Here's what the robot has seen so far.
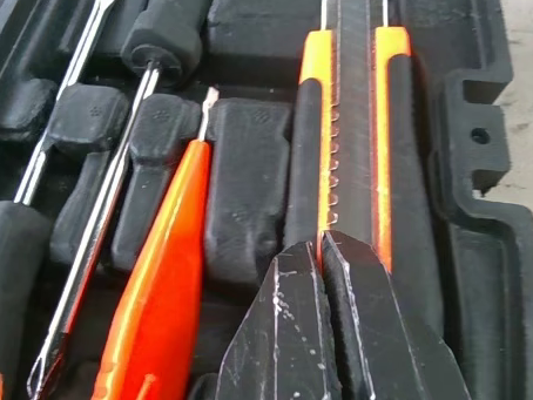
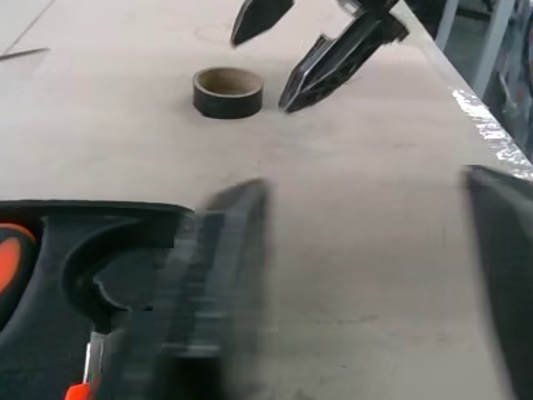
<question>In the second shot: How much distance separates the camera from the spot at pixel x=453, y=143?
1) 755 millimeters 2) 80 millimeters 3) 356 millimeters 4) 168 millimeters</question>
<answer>3</answer>
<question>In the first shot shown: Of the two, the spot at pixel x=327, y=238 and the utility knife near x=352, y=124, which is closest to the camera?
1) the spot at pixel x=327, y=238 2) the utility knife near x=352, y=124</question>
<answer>1</answer>
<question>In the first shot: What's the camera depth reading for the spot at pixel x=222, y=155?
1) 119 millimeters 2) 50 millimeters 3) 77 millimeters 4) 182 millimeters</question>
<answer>1</answer>
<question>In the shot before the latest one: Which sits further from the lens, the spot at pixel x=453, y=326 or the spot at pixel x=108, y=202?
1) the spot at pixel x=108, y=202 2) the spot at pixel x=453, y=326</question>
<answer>1</answer>
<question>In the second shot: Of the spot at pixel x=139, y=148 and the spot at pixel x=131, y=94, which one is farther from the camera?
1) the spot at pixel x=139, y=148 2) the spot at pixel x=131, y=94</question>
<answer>2</answer>
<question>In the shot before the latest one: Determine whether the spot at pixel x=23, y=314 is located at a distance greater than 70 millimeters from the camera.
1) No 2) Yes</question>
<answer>2</answer>
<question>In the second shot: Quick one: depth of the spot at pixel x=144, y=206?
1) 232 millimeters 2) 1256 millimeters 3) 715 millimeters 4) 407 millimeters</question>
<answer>1</answer>
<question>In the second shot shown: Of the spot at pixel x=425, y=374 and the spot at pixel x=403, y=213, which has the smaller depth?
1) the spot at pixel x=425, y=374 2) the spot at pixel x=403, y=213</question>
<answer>1</answer>
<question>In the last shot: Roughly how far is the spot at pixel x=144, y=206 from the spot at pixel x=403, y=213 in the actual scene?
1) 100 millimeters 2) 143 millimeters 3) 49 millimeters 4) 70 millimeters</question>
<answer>2</answer>
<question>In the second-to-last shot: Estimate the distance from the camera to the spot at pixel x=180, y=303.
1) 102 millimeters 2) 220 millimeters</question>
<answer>1</answer>
